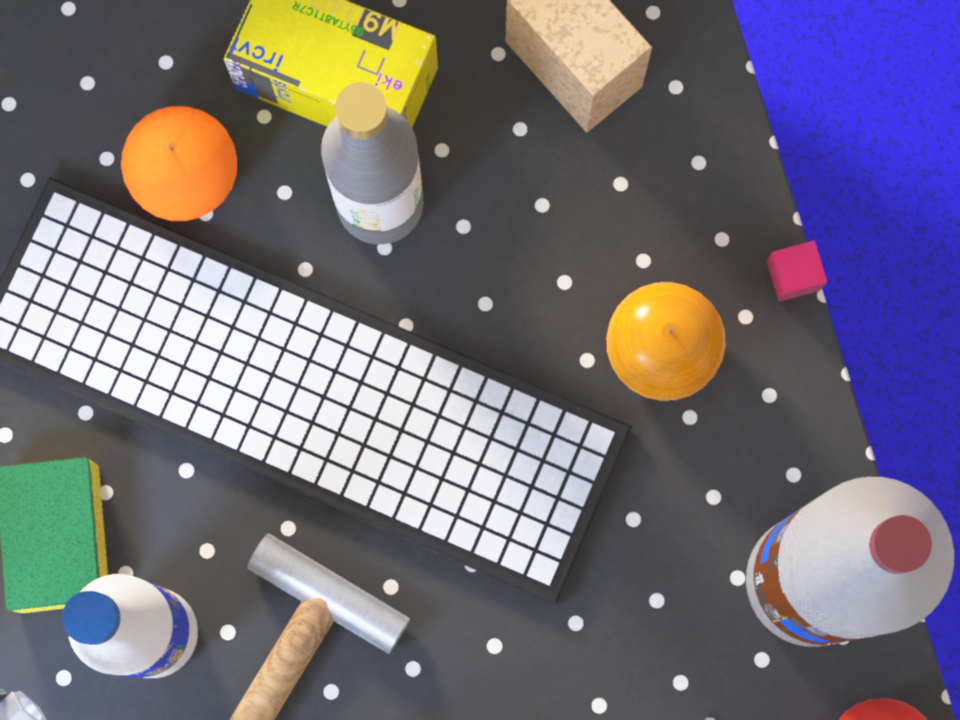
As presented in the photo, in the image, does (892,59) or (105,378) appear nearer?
(105,378)

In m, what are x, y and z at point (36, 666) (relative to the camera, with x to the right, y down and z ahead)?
(-0.295, 0.204, 1.398)

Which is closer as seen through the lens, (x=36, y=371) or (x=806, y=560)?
(x=806, y=560)

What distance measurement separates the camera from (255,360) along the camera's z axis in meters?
1.414

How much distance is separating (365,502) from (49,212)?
0.294 meters

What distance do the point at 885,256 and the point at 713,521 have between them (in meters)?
0.773

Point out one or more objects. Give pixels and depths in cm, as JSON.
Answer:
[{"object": "box", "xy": [328, 56], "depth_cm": 139.2}]

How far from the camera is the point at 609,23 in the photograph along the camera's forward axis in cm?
137.8

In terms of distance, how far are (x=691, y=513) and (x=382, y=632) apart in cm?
22.3

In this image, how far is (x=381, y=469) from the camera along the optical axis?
1.402 metres

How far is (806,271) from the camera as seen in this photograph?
1.411 m

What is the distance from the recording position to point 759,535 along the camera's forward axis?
4.630 feet

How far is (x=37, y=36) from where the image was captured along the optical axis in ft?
4.823

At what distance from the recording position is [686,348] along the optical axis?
1.361m

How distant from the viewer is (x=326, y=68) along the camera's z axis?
1.391 meters

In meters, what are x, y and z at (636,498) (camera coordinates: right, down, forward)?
(0.106, 0.093, 1.416)

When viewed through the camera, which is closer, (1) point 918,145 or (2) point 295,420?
(2) point 295,420

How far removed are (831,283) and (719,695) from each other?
2.619 ft
